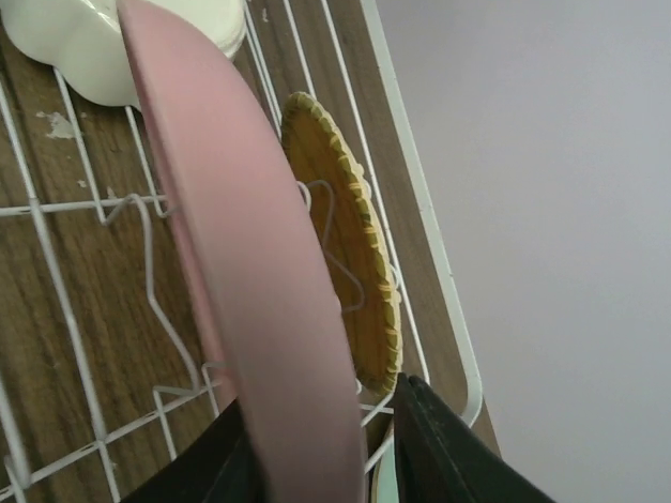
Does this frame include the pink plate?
Yes

